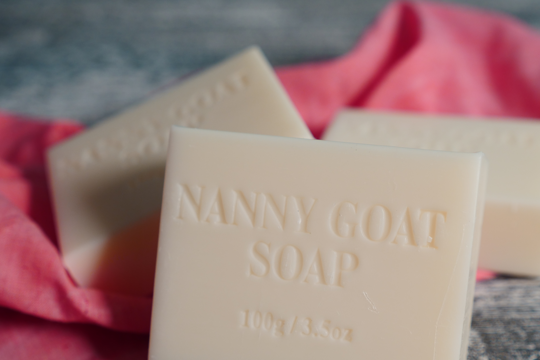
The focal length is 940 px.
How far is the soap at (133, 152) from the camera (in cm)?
28.1
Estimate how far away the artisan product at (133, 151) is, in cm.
28.1
